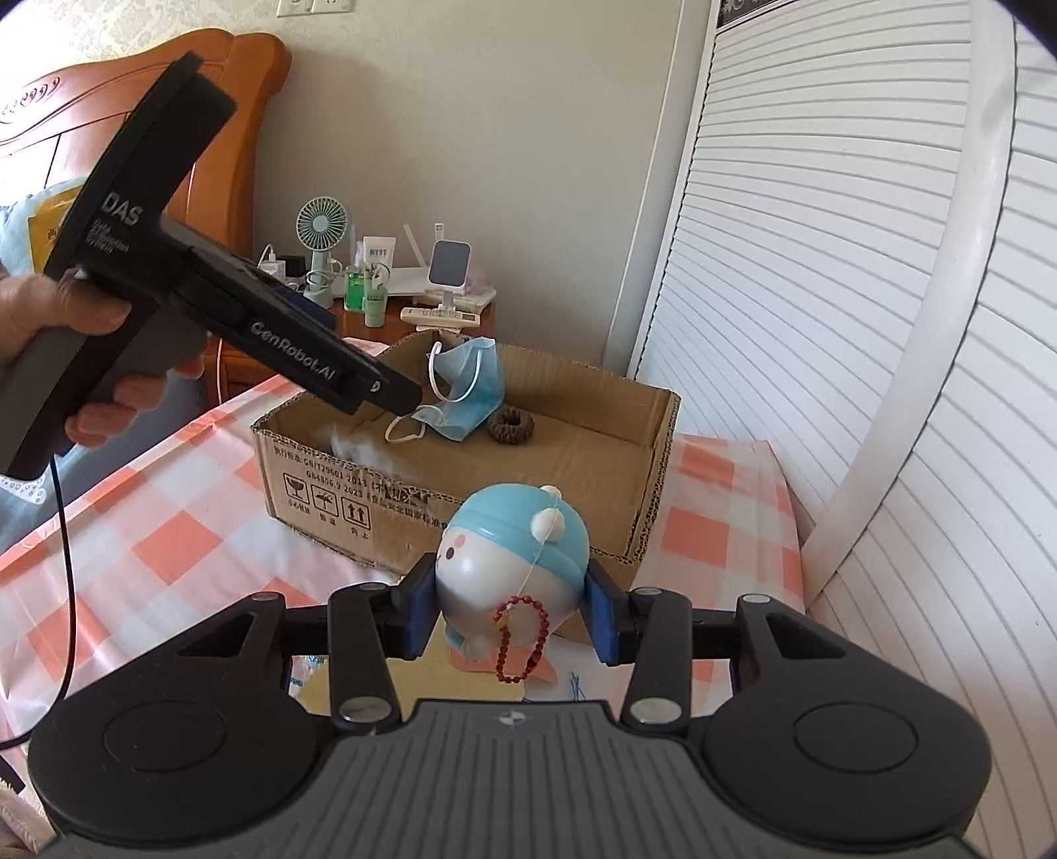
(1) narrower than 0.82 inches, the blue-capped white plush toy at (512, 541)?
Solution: no
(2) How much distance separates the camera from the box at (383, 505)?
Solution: 11 inches
